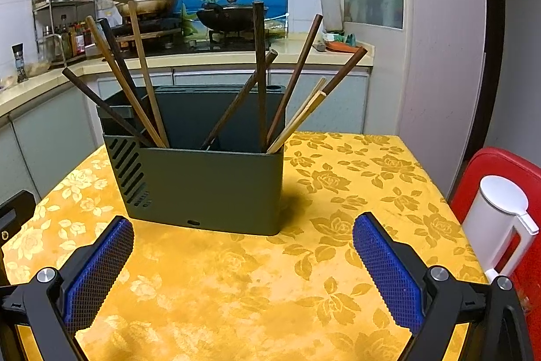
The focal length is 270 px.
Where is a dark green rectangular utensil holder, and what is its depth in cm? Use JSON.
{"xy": [227, 186], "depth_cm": 29.2}
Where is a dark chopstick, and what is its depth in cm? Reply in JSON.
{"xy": [68, 72], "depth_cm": 22.6}
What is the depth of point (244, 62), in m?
0.959
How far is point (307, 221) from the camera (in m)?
0.338
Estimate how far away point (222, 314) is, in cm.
22.2
